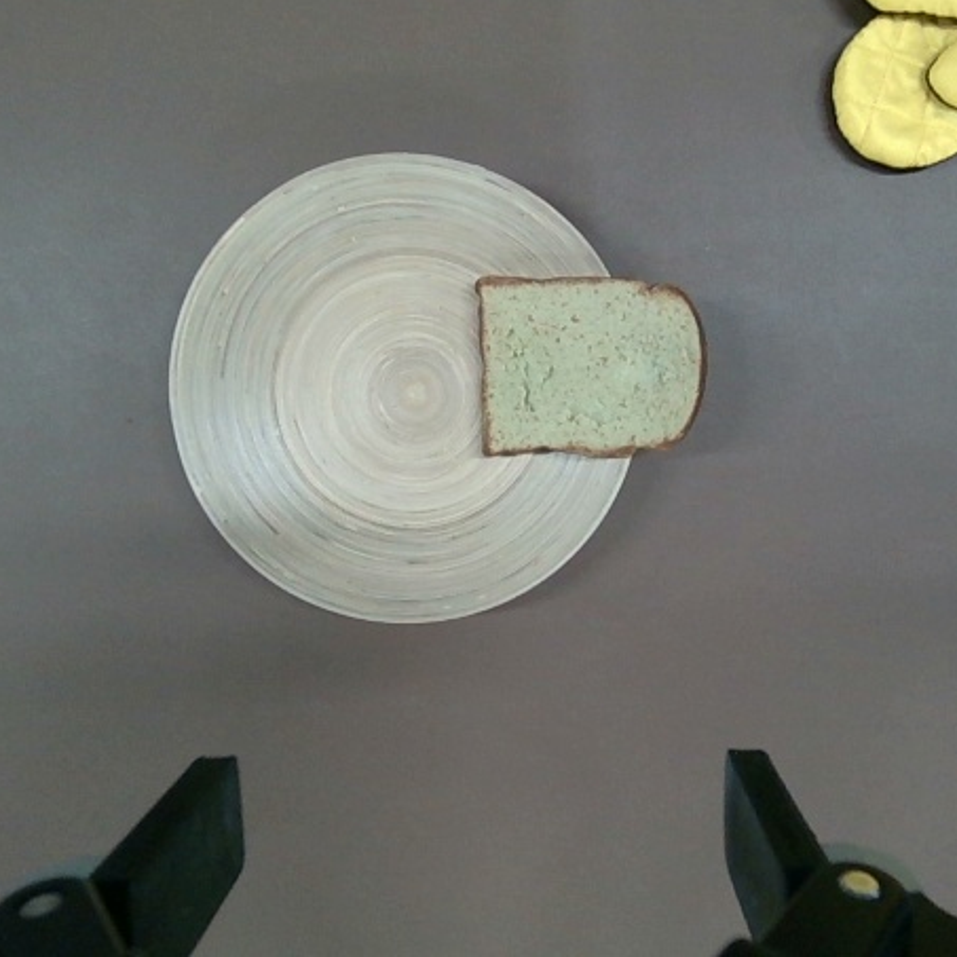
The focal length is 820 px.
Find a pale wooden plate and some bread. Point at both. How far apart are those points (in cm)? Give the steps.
Pale wooden plate: pixel (353, 398), depth: about 55.5 cm
Bread: pixel (592, 364), depth: about 50.6 cm
Gap in the image plane: about 15.9 cm
Depth gap = 55.5 - 50.6 = 4.9 cm
Distance = sqrt(gap in the image plane^2 + depth gap^2) = sqrt(15.9^2 + 4.9^2) = 16.6 cm
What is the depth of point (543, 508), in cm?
54.4
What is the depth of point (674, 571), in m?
0.573
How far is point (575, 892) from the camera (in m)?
0.596
